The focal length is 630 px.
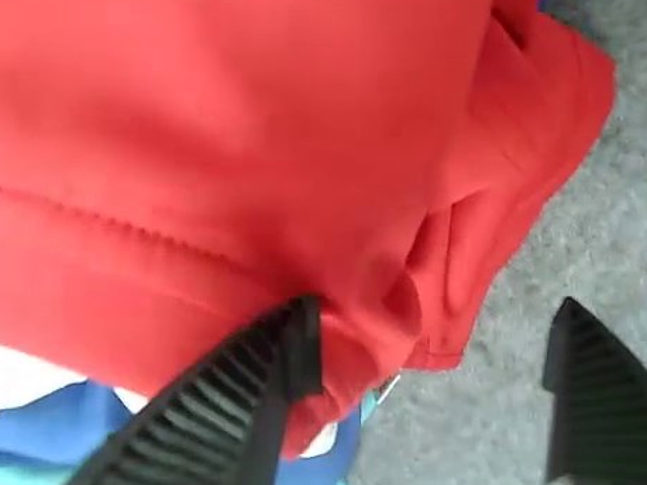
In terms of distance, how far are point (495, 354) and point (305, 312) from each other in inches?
5.12

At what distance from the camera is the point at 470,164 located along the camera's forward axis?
0.536 ft

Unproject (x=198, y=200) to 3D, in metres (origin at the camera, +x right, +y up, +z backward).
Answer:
(-0.025, 0.008, -0.126)

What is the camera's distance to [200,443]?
92mm

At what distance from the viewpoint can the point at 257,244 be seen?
13.2 centimetres

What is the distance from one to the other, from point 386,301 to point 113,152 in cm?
6.8

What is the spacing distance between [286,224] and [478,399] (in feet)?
0.47

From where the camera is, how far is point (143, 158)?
12.3 cm

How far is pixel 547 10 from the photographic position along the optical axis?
0.644 feet

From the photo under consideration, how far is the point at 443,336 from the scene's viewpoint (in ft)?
0.74

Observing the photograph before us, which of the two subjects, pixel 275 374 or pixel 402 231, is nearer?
pixel 275 374

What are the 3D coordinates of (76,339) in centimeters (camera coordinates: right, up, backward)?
(-4.7, -1.8, -12.4)

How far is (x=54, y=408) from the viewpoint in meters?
0.18

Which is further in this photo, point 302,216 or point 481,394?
point 481,394

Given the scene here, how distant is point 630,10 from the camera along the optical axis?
0.19 m

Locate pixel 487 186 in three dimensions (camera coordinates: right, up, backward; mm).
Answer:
(45, 15, -172)

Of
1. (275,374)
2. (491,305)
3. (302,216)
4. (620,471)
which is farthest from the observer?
(491,305)

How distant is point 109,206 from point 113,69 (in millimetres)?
26

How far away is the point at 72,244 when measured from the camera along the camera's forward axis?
0.401 feet

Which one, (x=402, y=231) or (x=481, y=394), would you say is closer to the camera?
(x=402, y=231)

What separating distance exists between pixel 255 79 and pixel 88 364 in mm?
63

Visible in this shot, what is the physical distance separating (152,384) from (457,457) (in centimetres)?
16.3

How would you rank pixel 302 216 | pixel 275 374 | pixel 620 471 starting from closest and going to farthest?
pixel 620 471 < pixel 275 374 < pixel 302 216
